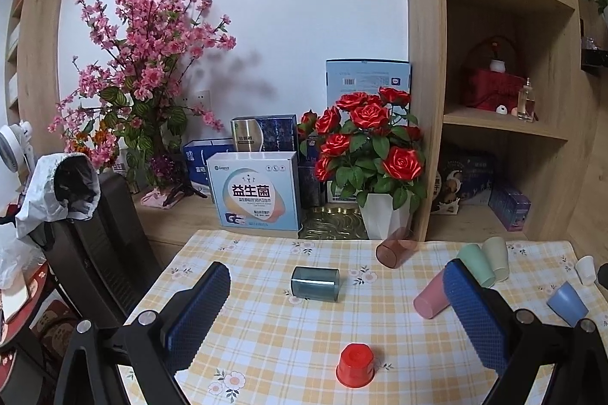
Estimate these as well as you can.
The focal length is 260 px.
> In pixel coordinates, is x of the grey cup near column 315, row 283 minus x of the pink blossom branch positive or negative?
Positive
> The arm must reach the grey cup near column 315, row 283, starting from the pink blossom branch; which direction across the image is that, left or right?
Right
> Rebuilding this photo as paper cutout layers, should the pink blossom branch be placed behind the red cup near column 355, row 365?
Yes
